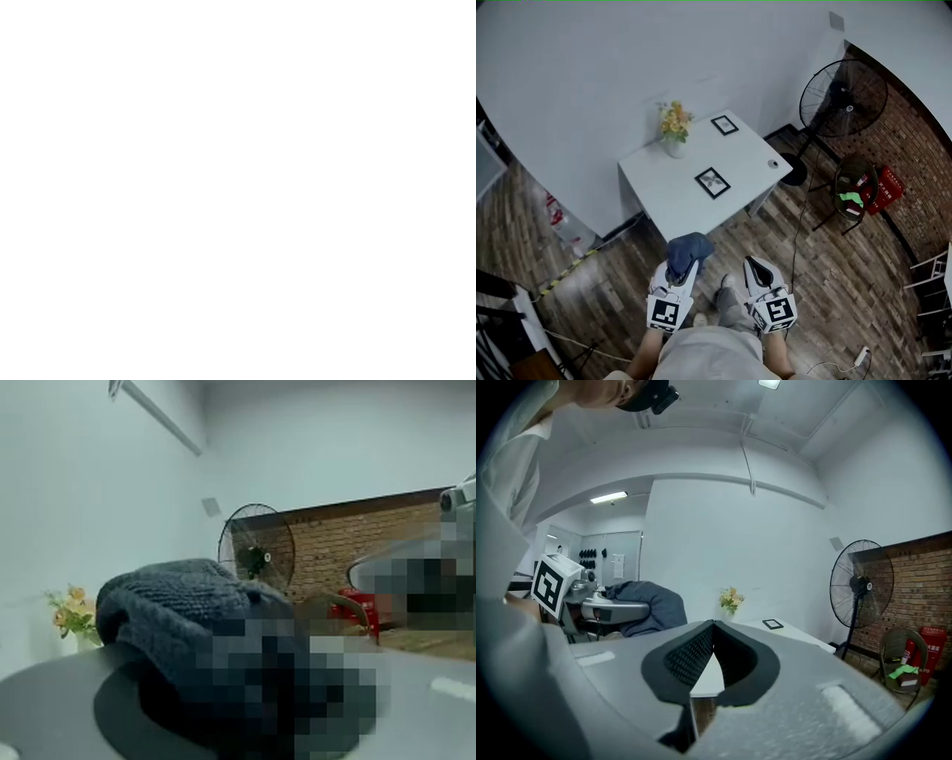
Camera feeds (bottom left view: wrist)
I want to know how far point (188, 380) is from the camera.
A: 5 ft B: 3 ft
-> A
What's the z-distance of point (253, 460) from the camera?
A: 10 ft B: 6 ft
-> B
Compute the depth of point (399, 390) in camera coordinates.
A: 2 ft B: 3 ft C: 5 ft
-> C
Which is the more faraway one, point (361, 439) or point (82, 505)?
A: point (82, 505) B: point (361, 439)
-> B
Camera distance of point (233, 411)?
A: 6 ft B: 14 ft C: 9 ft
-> A
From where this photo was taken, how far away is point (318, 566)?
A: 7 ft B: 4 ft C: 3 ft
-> A
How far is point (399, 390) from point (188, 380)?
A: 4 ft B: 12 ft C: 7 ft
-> C
